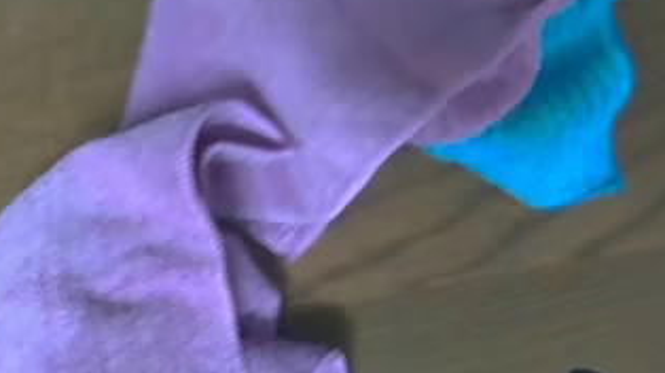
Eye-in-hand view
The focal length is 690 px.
Relative to the camera, the spot at (x=562, y=265) sits at a depth of 33.0 cm.
Relative to the camera, the spot at (x=73, y=140) sits at a depth of 32.7 cm.
Relative to the camera, the spot at (x=346, y=96) sits at a depth of 28.2 cm.
Relative to the camera, the spot at (x=248, y=306) sits at a depth of 29.5 cm.
Relative to the camera, the spot at (x=295, y=174) sits at a depth of 30.5 cm.
Relative to the camera, the spot at (x=41, y=155) sits at a depth of 32.5 cm.
